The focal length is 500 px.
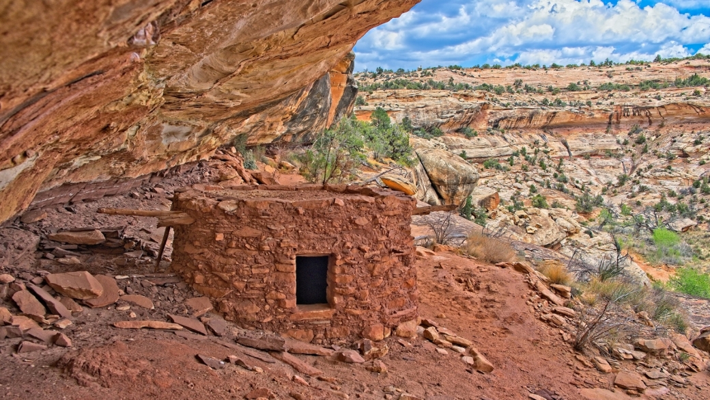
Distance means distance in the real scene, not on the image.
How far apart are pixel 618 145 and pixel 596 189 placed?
6314mm

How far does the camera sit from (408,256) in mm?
5758

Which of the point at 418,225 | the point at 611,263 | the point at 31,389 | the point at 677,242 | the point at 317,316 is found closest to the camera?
the point at 31,389

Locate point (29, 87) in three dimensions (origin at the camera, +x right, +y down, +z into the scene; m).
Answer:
(-1.44, -0.50, 2.19)

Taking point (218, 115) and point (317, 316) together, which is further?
point (218, 115)

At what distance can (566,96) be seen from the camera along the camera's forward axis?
42094mm

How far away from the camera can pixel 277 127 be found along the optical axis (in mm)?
12500

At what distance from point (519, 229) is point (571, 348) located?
1322cm

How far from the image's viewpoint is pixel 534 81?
48.1 metres

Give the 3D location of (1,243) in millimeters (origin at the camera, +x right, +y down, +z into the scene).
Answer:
(-3860, 477, 5422)

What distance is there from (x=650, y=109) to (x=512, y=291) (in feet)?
112

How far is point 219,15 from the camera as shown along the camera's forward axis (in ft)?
11.5

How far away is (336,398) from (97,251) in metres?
3.82

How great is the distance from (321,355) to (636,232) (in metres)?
21.5

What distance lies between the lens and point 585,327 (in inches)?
287

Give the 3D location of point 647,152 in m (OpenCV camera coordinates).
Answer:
(19.70, -3.22, 33.41)

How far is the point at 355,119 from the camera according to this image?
21.2m

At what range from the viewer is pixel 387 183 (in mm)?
14188

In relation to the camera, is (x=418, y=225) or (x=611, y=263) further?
(x=418, y=225)

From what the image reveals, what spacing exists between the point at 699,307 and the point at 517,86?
122 feet

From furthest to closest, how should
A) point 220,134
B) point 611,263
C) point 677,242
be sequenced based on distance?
point 677,242 → point 611,263 → point 220,134

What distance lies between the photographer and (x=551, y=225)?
21.1 metres

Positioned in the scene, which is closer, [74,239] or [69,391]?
[69,391]
